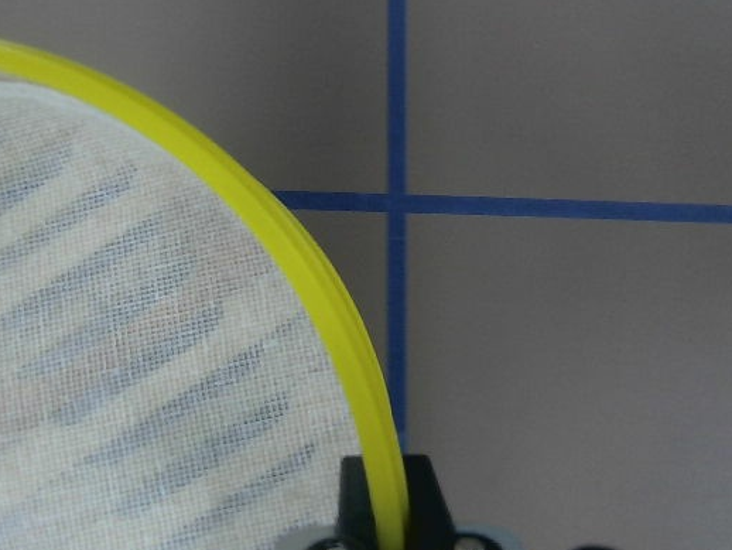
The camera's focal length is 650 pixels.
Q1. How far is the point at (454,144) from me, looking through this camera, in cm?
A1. Approximately 34.7 cm.

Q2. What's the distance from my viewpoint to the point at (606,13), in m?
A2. Maybe 0.355 m.

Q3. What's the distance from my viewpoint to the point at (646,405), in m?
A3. Its depth is about 0.348 m.

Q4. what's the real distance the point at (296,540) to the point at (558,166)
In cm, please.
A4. The distance is about 25.4 cm.

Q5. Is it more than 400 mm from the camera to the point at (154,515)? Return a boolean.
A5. False

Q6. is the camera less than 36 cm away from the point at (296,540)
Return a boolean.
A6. True

